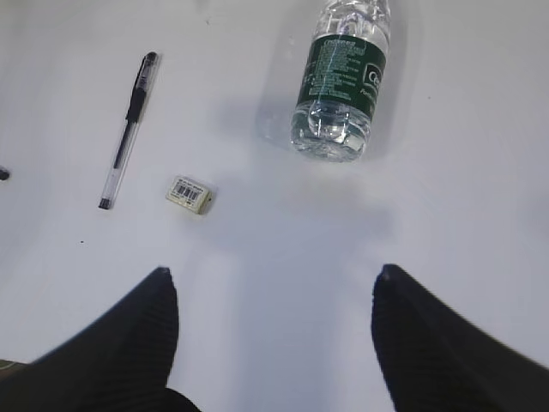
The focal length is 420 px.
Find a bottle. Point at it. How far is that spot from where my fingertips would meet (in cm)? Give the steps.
Where the fingertips would meet: at (272, 278), depth ≈ 12.1 cm
Bottle: at (349, 49), depth ≈ 31.0 cm
Forward = object depth − fingertip depth = 31.0 − 12.1 = 18.9 cm
Right of the fingertips ≈ 5.5 cm
Down from the fingertips ≈ -12.8 cm
Straight-line distance = √(forward² + right² + down²) = √(18.9² + 5.5² + (-12.8)²) = 23.5 cm
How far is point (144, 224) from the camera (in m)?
0.362
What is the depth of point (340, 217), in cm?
33.8
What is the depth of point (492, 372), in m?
0.069
